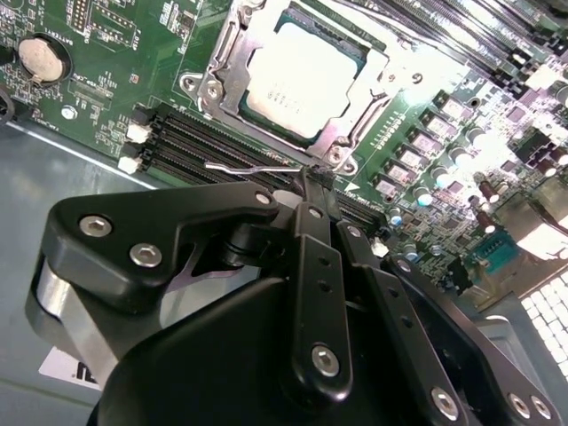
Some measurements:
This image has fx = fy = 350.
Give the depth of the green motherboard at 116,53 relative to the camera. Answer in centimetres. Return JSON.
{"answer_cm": 16.7}
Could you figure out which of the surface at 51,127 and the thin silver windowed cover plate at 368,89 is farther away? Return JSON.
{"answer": "surface at 51,127"}
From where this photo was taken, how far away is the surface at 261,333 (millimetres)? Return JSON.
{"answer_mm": 73}
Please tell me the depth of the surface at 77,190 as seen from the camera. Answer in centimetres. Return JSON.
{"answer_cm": 17.8}
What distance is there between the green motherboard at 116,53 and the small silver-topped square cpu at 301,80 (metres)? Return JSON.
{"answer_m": 0.090}
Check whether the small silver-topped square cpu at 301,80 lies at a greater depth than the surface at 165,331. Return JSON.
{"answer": true}
